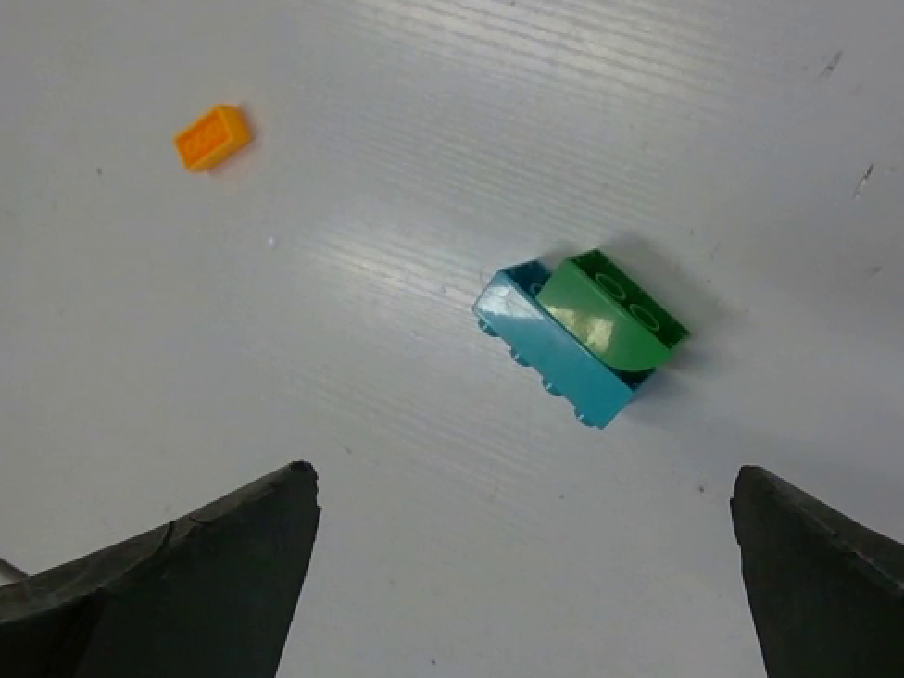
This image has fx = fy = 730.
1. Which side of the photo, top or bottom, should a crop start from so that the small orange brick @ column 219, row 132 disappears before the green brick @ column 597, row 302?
top
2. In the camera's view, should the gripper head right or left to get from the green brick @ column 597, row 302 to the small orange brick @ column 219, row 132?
left
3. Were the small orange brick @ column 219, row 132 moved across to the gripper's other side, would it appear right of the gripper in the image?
yes
